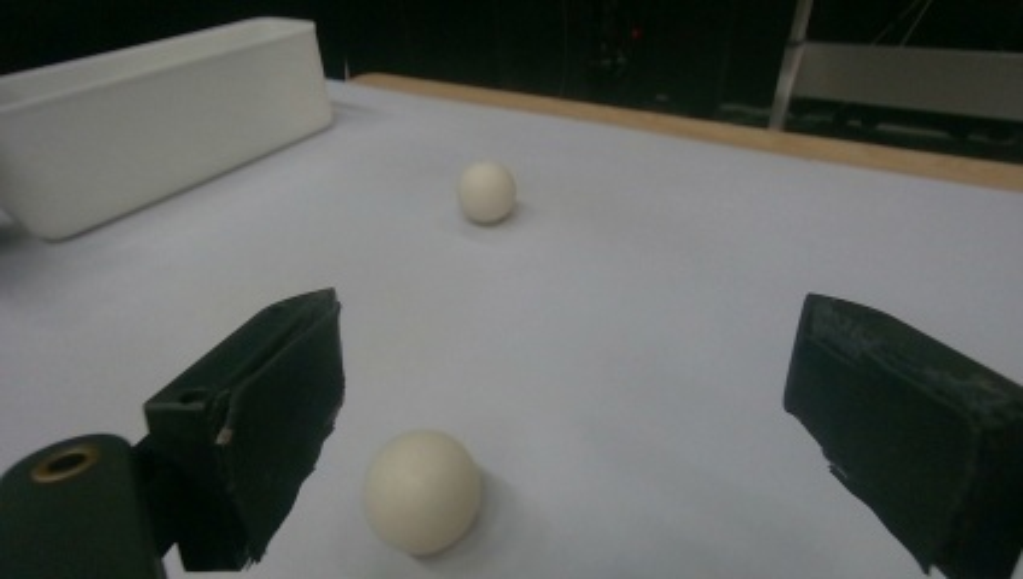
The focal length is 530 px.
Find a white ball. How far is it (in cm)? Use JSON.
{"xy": [423, 481], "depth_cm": 17.0}
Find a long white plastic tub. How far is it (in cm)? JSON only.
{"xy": [129, 121], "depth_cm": 38.3}
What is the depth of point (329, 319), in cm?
8.6
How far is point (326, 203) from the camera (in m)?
0.408
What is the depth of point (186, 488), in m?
0.062
